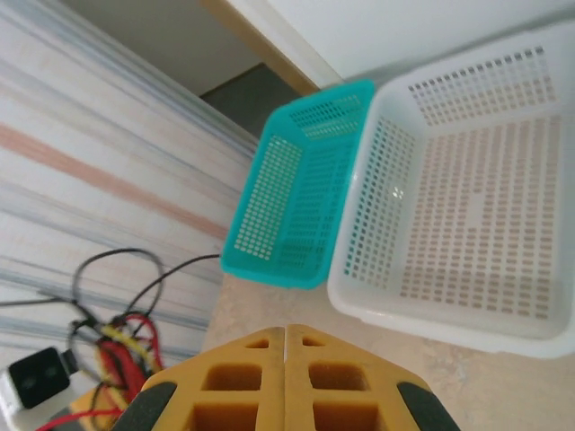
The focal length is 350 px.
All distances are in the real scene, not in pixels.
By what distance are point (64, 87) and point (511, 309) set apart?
81.0 centimetres

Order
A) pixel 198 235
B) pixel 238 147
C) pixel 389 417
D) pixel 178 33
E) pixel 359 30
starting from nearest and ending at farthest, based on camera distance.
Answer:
pixel 389 417, pixel 359 30, pixel 198 235, pixel 238 147, pixel 178 33

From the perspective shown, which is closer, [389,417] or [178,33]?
[389,417]

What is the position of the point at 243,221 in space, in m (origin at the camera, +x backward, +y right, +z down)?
(-0.682, -0.081, 0.015)

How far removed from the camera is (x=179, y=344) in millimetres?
810

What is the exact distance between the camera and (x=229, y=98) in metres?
3.176

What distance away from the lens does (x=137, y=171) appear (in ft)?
2.503

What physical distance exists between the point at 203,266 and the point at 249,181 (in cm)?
28.3

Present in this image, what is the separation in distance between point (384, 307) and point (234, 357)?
41.8cm

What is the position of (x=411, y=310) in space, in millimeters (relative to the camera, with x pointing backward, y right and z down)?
(-468, 168, 129)

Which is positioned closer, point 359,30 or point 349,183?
point 349,183

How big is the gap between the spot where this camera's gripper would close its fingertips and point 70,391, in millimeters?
309

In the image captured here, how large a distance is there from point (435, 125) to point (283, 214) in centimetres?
33.1

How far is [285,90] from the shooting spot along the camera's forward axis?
8.287 ft

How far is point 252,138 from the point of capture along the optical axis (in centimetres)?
93.2

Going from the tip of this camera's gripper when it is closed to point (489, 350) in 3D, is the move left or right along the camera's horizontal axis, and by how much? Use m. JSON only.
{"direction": "right", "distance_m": 0.178}

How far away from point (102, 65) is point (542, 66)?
2.471 feet

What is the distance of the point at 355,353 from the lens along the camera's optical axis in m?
0.075

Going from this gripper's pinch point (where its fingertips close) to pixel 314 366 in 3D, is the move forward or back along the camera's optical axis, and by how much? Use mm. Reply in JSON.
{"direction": "back", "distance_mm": 23}

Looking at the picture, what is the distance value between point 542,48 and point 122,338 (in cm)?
51.1

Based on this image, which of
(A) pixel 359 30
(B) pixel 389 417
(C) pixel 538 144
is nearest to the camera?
(B) pixel 389 417

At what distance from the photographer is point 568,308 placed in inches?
13.62

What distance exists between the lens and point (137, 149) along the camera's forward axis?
0.764 metres

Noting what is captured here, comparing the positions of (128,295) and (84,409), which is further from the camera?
(128,295)

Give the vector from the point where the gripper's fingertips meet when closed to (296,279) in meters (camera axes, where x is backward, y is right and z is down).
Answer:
(-0.407, 0.014, 0.060)

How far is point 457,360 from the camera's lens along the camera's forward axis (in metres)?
0.414

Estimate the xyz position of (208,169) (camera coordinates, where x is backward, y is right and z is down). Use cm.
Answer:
(-88.1, -19.0, -11.0)
